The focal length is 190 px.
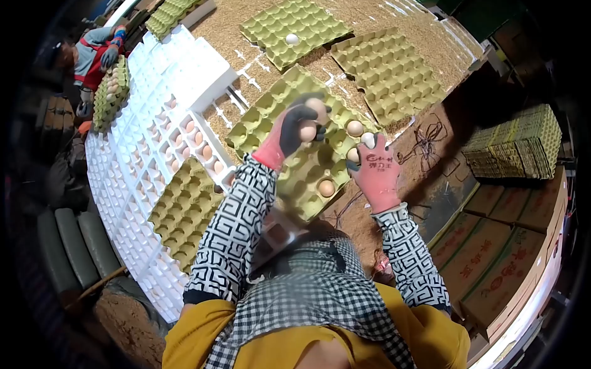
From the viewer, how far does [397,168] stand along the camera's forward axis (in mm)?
333

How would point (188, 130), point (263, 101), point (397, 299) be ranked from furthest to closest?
point (188, 130), point (263, 101), point (397, 299)

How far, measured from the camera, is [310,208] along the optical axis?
0.456m

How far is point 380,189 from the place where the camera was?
12.73 inches

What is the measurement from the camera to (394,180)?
0.333 m

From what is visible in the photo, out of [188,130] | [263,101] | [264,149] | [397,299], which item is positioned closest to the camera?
[397,299]

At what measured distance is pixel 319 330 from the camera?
16.0cm

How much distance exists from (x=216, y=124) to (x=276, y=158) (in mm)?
333

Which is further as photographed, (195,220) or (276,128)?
(195,220)

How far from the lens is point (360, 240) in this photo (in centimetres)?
128.4

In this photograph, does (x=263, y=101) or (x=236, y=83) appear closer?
(x=263, y=101)

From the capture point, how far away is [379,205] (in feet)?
1.066

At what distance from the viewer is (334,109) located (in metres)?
0.437

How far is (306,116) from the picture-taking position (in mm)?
308

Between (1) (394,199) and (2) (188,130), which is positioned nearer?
(1) (394,199)

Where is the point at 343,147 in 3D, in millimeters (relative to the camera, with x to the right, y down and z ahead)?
(116, -91, 453)

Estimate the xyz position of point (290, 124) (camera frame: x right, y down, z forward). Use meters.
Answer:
(-0.008, -0.099, 0.307)

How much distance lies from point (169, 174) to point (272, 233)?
35.3 cm

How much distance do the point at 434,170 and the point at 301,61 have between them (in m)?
1.298

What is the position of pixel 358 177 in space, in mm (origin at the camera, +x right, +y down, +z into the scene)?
(122, -14, 359)

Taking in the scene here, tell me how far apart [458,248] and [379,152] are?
1257 millimetres

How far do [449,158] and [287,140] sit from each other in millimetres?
1536

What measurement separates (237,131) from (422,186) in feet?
4.452
